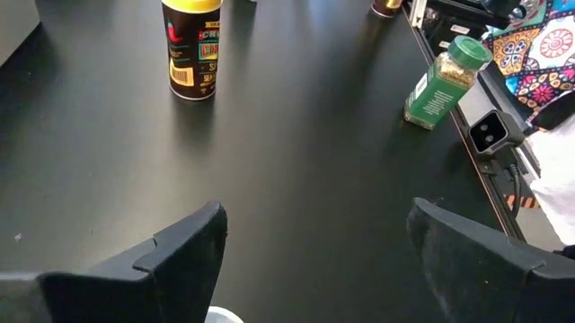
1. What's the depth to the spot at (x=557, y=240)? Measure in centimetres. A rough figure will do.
It's roughly 148 cm from the lens.
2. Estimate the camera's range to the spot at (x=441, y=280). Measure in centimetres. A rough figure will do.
That's 9 cm.
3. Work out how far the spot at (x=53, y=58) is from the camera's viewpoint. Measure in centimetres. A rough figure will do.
Its depth is about 29 cm.
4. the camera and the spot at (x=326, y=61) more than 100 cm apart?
No.
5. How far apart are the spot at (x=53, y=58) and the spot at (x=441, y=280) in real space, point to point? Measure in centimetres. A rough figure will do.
They're about 38 cm apart.
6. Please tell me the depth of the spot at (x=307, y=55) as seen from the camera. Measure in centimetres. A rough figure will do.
Depth: 41 cm.
